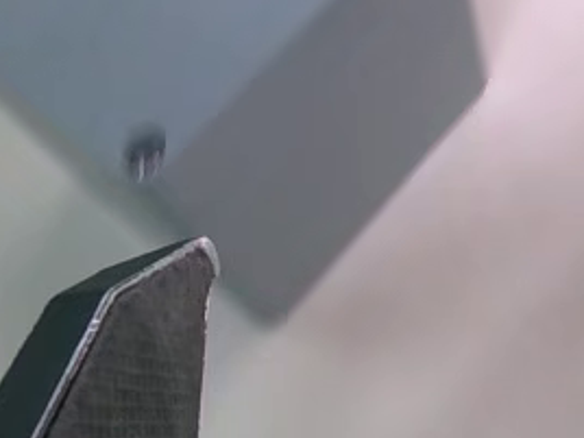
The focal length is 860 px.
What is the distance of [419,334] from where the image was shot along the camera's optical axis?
170 millimetres

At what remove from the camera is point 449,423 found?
15.9 centimetres

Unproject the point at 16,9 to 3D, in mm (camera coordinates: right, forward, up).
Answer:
(-49, 160, 38)

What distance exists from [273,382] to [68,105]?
6.7 centimetres

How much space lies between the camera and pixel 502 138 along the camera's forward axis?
18.8cm

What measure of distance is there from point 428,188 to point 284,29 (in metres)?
0.064

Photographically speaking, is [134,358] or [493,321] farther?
[493,321]

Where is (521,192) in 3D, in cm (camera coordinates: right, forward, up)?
(5.0, 17.9, 0.6)

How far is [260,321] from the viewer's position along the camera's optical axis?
0.182m

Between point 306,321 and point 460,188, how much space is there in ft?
0.145

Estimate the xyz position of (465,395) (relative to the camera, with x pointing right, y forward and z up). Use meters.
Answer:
(0.033, 0.160, -0.033)

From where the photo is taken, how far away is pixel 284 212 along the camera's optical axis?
0.159 metres

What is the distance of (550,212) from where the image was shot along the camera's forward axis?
17.5cm

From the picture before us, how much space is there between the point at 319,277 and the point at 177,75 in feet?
0.198

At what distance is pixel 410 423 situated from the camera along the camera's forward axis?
0.161m

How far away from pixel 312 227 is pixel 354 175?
13 mm

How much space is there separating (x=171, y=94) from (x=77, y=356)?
0.070 metres

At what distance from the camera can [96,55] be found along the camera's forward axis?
148mm

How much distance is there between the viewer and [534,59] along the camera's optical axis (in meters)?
0.197
